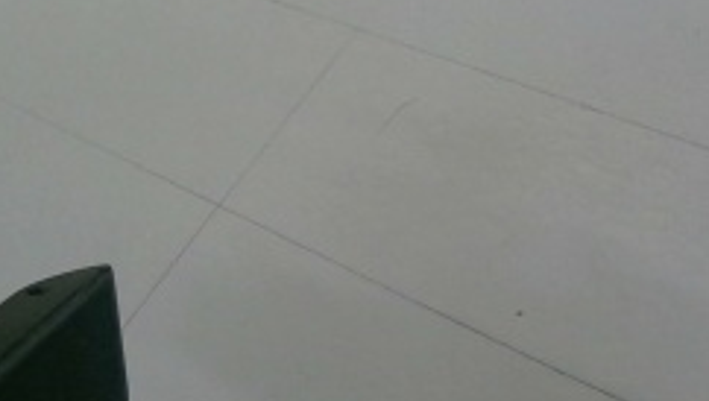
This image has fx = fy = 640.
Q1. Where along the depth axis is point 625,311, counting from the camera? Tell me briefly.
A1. Along the camera's viewing axis, point 625,311 is 0.182 meters out.

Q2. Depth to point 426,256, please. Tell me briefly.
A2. The depth of point 426,256 is 0.200 meters.

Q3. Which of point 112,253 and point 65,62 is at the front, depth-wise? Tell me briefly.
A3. Comparing point 112,253 with point 65,62, the nearer to the camera is point 112,253.

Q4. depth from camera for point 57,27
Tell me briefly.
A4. The depth of point 57,27 is 0.282 meters.

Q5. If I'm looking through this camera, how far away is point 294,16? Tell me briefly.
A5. The range from the camera to point 294,16 is 0.268 meters.

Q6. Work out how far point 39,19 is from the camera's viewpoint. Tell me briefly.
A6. From the lens, point 39,19 is about 0.287 meters away.

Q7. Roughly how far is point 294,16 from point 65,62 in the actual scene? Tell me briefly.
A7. The straight-line distance between point 294,16 and point 65,62 is 0.096 meters.

